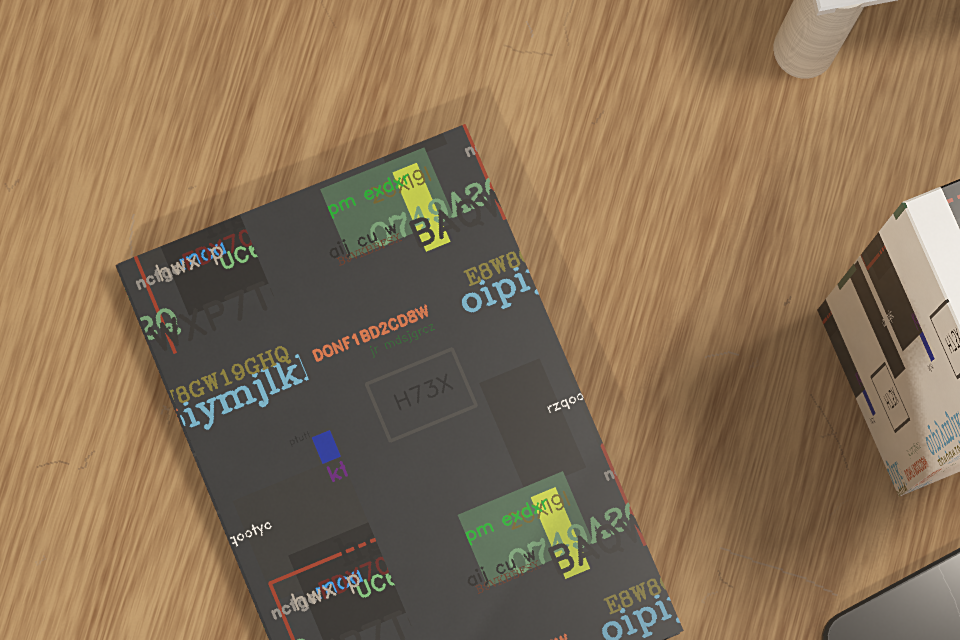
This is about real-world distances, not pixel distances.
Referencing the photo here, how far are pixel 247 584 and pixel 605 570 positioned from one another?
13.5cm

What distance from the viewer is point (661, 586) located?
1242mm

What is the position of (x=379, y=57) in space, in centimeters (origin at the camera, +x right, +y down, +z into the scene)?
(-3.9, -10.3, 128.8)

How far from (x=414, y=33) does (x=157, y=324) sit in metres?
0.155

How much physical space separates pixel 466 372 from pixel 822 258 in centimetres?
14.8

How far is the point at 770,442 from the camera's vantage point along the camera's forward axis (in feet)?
4.159

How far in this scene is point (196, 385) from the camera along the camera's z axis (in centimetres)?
124.8

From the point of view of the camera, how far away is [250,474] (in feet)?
4.079

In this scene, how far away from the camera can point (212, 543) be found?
4.108 ft

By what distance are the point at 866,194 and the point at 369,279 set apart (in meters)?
0.198

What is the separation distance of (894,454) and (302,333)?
22.9 centimetres

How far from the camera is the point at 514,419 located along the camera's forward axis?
1251 millimetres

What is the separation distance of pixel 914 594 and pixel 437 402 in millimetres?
196

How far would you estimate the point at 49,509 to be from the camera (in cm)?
125.2

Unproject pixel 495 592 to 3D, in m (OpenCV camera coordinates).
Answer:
(0.006, 0.103, 1.239)

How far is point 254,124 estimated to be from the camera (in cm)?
128.1

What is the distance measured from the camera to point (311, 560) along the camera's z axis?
1238 mm

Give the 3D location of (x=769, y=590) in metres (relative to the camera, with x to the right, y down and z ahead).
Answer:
(0.111, 0.103, 1.258)
